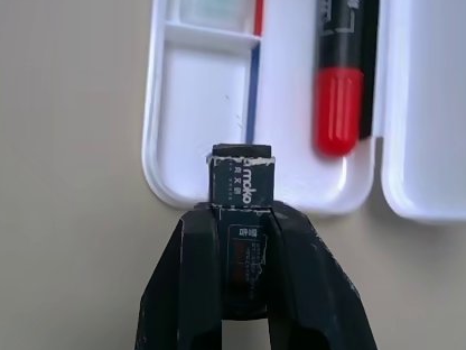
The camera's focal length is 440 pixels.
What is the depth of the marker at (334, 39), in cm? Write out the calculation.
True size ≈ 1.6 cm
Opposite edges: (319, 39), (360, 40)
Apparent size = √((360 - 319)² + (40 - 39)²) = 41 px
Distance from the camera = focal length × true size / apparent size = 440 × 1.6 / 41 = 17.2 cm
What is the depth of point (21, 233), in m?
0.155
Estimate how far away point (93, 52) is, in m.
0.162
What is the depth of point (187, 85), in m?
0.167
